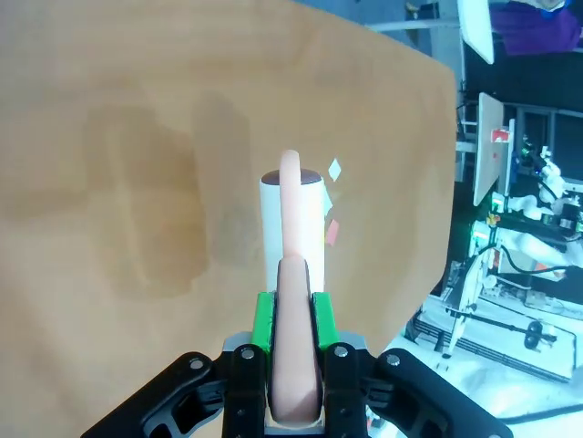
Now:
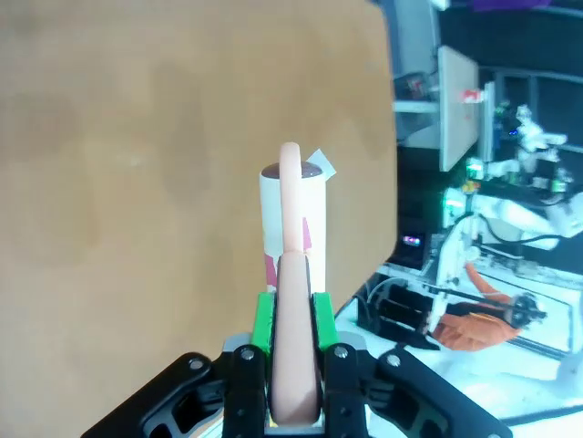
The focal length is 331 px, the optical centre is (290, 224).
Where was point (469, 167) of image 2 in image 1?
[493, 201]
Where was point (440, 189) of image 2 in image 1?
[469, 221]
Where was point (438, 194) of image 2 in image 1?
[466, 226]
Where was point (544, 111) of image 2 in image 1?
[561, 148]
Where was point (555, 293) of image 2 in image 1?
[561, 323]
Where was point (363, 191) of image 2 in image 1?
[433, 225]
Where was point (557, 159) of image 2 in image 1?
[579, 204]
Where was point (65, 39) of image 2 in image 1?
[307, 96]
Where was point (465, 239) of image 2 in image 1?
[484, 268]
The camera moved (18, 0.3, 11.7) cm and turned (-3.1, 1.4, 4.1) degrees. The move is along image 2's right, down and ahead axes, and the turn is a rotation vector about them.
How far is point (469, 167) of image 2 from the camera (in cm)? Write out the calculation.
In image 1: (493, 201)
Lens distortion: too large to triangulate
Depth by eye ≈ 201.8 cm
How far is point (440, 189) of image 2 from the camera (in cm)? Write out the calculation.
In image 1: (469, 221)
Lens distortion: too large to triangulate
Depth by eye ≈ 151.6 cm
